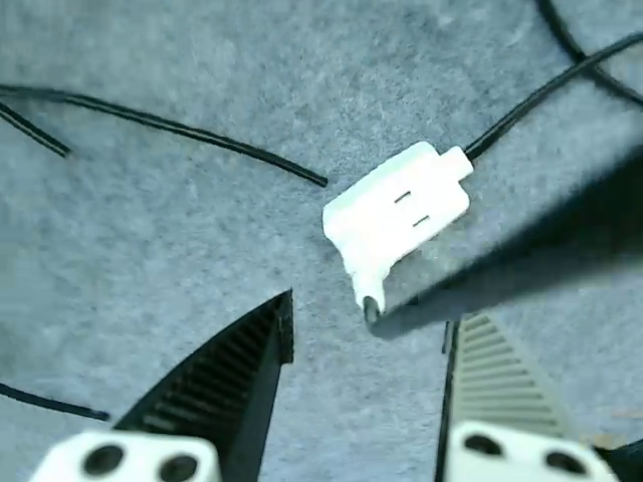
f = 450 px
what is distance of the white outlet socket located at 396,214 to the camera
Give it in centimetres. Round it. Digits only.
16
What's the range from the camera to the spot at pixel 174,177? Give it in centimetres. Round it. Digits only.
17
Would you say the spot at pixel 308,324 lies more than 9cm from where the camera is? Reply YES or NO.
YES
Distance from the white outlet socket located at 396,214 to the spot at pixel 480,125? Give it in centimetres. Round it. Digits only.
5
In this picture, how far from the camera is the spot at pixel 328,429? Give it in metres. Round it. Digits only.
0.25
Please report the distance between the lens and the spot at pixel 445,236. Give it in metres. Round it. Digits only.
0.19
